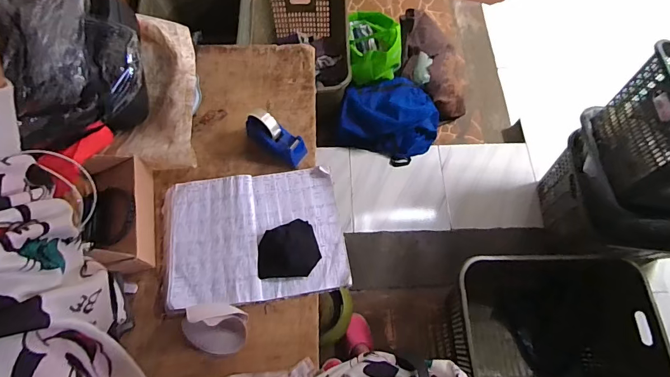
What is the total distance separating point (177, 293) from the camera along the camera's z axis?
84.5 cm

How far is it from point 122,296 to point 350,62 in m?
1.149

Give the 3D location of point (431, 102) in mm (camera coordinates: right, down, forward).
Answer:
(405, -361, 1576)

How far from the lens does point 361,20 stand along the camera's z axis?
1622mm

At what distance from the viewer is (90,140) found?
781 mm

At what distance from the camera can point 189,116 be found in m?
0.916

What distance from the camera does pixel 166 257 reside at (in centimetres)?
88.9

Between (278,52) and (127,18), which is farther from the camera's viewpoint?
(278,52)

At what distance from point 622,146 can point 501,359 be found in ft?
2.731

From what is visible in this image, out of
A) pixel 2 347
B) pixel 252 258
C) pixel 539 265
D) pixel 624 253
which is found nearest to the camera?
pixel 2 347

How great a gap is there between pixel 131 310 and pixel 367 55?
3.875 ft

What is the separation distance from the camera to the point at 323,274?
0.867 meters

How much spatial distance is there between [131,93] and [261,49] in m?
0.424

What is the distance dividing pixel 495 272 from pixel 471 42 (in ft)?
4.257

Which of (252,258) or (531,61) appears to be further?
(531,61)

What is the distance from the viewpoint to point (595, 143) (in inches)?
47.00

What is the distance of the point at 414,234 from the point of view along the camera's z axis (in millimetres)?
1479

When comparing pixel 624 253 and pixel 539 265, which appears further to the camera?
pixel 539 265

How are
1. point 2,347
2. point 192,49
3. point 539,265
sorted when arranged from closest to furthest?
1. point 2,347
2. point 192,49
3. point 539,265

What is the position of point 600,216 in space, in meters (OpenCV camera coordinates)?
(0.818, 0.087, 1.154)

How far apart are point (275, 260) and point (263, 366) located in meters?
0.233

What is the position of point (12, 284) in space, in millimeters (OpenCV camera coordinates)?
(-148, 44, 172)

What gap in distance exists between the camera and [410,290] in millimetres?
1450
